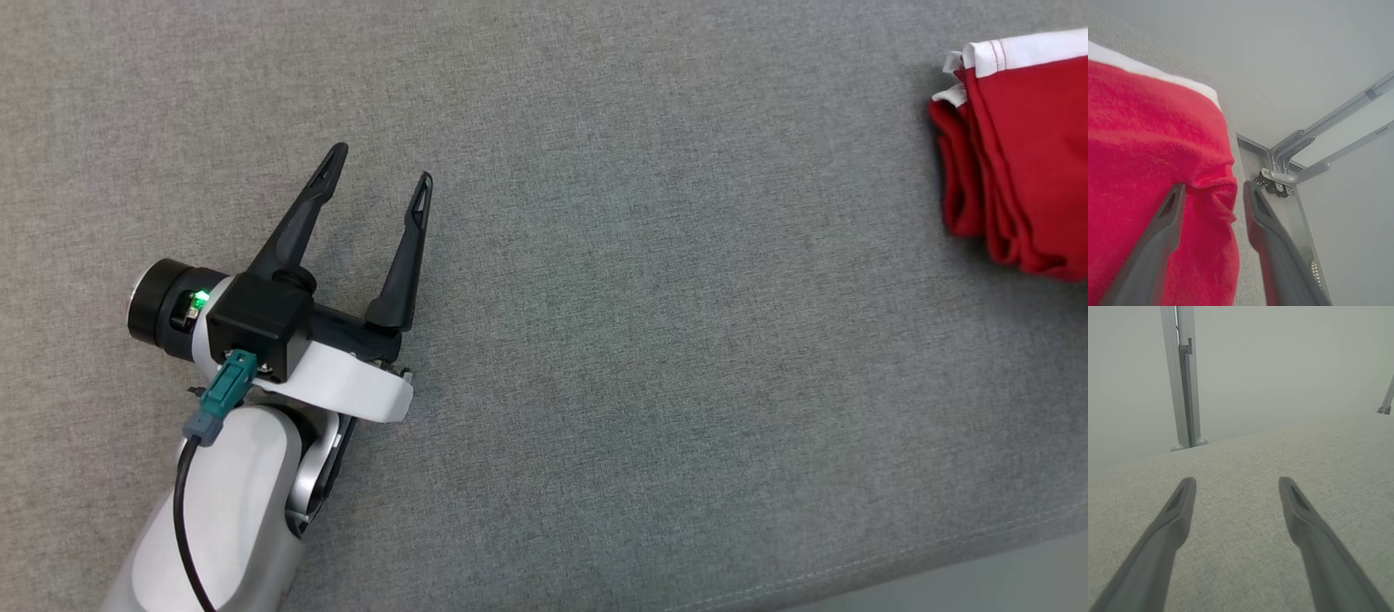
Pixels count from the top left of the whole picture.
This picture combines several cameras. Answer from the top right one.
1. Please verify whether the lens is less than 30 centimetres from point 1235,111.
no
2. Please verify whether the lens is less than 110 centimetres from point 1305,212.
yes
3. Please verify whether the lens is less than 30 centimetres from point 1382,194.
no
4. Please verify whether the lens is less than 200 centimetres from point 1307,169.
yes
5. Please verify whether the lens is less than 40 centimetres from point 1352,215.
no
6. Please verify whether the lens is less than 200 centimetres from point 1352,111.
yes
